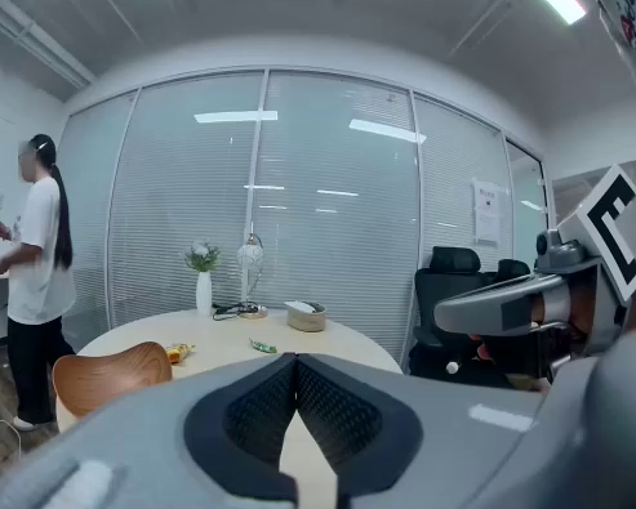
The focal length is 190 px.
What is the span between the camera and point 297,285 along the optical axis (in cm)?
111.7

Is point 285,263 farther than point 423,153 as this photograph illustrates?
No

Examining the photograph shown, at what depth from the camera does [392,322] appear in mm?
1215

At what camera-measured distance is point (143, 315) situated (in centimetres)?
97.3

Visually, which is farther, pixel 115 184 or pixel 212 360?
pixel 115 184

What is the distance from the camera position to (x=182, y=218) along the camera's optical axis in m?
1.025

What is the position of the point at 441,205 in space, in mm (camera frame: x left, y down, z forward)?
(-873, -343, 1265)

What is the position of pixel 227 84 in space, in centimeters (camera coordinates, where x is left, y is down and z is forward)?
(60.7, -124.9, 105.6)

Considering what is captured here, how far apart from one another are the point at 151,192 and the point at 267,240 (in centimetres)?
87.6

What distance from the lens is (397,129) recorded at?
4.032 feet

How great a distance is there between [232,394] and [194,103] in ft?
5.618

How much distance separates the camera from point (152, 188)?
99.0 centimetres

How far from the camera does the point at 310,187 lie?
113.0 cm

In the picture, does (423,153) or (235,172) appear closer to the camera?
(235,172)

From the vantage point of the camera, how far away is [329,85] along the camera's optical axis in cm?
116.3

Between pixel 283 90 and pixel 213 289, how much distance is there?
1.416 metres

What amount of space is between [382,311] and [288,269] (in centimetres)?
64.9

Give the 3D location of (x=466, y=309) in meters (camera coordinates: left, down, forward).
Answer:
(-0.113, 0.041, 0.129)

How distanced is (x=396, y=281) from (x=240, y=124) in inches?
56.28

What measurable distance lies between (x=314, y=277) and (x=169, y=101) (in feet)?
5.540

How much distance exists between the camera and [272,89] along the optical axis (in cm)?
110.2
